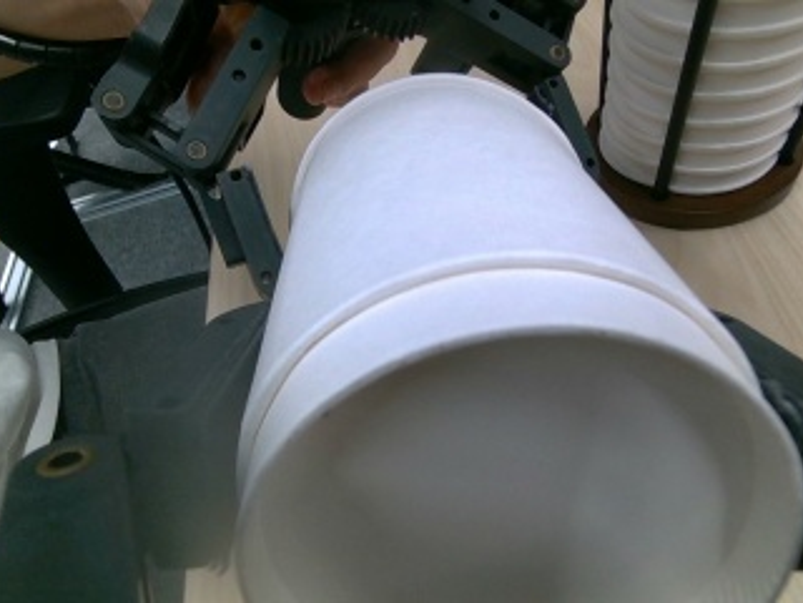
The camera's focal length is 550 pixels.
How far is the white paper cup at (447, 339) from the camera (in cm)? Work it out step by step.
Real size ~ 5.4 cm
Opposite edges: (267, 339), (728, 339)
Apparent size = 728 - 267 = 461 px
Depth = focal length * real size / apparent size = 550 * 5.4 / 461 = 6.4 cm
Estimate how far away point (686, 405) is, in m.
0.06
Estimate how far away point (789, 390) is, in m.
0.07
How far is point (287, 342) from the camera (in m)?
0.06
